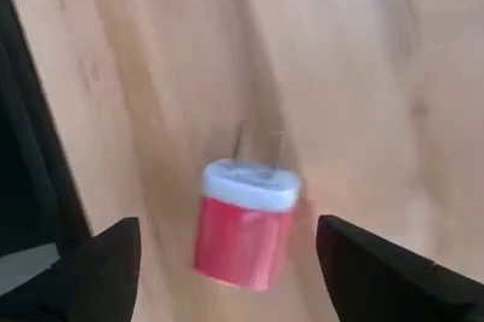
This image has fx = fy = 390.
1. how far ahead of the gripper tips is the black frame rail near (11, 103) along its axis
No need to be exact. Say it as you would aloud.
Eight centimetres.
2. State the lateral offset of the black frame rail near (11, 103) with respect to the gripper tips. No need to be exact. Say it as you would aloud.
Nine centimetres left.
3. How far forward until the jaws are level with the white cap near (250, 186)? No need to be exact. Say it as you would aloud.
One centimetre.
